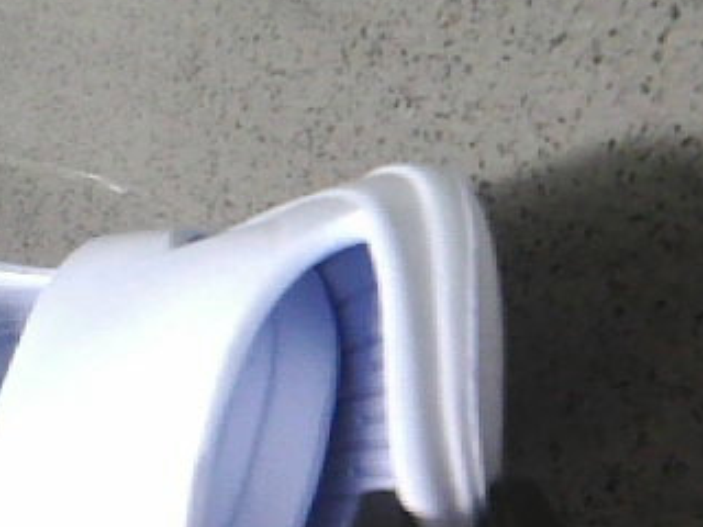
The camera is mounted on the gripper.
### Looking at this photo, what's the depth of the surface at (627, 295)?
0.207 m.

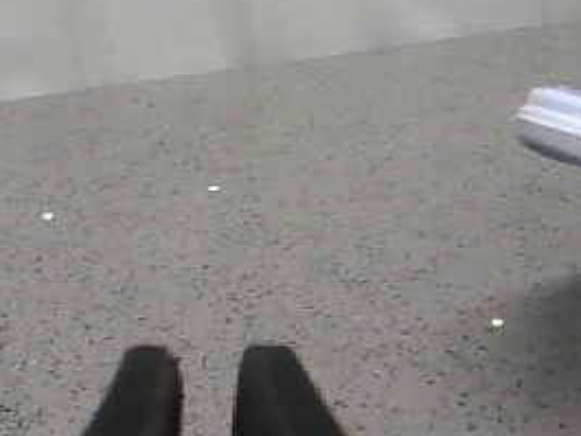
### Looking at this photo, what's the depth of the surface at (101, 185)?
0.490 m.

